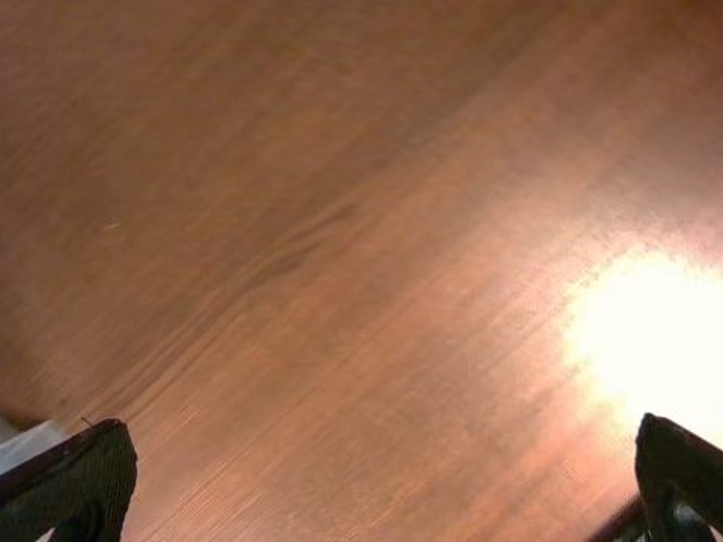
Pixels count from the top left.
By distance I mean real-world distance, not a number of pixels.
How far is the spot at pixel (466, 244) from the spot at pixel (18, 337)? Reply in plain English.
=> Roughly 31.9 cm.
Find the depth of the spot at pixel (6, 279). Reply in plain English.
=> Roughly 33.4 cm from the viewpoint.
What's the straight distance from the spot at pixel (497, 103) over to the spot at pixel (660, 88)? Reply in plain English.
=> Looks like 11.9 cm.
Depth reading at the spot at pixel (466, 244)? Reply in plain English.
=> It's 34.7 cm away.
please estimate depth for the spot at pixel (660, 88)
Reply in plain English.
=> Around 34.2 cm.
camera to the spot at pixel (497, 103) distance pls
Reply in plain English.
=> Its depth is about 33.7 cm.
